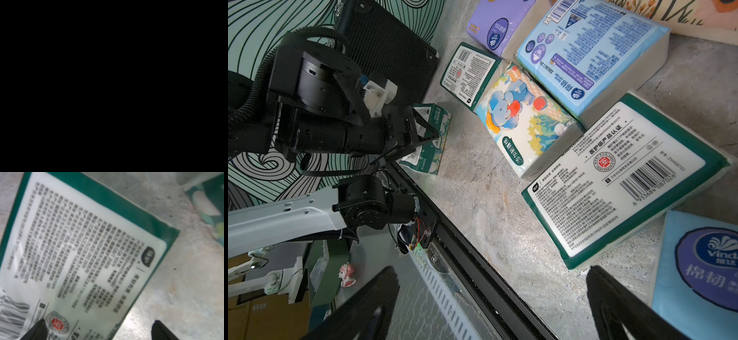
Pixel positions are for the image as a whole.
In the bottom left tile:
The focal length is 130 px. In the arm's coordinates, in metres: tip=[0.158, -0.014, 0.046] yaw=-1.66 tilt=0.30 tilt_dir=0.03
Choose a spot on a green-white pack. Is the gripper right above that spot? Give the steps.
Green-white pack: at (76, 250)
Spot straight below the gripper: (99, 324)
Error right in the picture ≈ -0.014 m
Error up in the picture ≈ 0.051 m
Picture right, in the arm's axes = (cos(yaw), sin(yaw)) = (cos(-1.66), sin(-1.66)) = (-0.089, -0.996)
Picture up, in the arm's axes = (-sin(yaw), cos(yaw)) = (0.996, -0.089)
Move = error right × picture right + error up × picture up = -0.014 × (-0.089, -0.996) + 0.051 × (0.996, -0.089) = (0.052, 0.009) m
Target = tip + move = (0.158, -0.014) + (0.052, 0.009) = (0.210, -0.005) m
Distance to move = √(0.052² + 0.009²) = 0.053 m
Lined up (within 0.02 m)? 0.053 ≥ 0.02, so no
